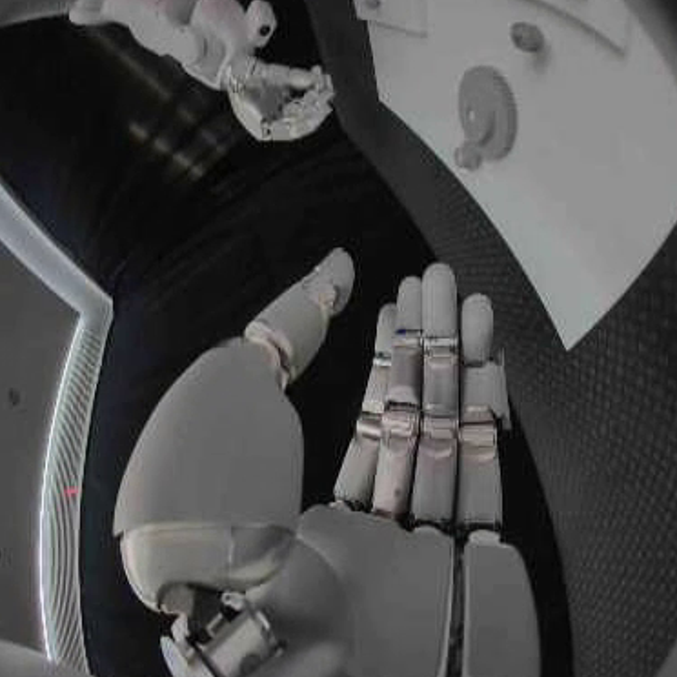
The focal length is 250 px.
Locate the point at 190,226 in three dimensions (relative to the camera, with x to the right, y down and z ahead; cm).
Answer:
(-68.6, -43.6, 98.5)

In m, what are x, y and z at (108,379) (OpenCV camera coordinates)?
(-1.058, 0.129, 0.813)

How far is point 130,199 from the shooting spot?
73.8 cm

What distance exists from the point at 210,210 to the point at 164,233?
24.7cm

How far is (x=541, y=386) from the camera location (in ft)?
0.608

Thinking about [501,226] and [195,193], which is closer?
[501,226]

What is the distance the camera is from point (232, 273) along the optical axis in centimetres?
77.9

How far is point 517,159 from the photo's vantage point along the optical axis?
0.138 meters

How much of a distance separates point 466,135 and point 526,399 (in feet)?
0.686

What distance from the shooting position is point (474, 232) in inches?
9.23

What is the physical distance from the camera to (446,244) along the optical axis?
1.004 ft

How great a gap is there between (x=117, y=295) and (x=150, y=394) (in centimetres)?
70.1

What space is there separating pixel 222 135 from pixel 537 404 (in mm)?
1146

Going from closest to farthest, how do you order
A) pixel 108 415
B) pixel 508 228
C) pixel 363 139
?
pixel 508 228 < pixel 363 139 < pixel 108 415

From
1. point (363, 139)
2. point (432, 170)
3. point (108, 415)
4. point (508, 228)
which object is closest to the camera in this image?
point (508, 228)

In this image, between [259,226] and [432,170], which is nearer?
[432,170]

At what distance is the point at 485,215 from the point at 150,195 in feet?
3.799

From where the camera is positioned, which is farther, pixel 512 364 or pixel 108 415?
pixel 108 415

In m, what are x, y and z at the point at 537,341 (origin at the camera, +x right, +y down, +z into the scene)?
(0.179, -0.002, 0.180)

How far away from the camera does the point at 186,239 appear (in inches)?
36.95

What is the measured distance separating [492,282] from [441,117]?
14.5 cm

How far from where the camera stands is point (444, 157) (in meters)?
0.228

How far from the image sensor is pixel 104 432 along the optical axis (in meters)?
0.721
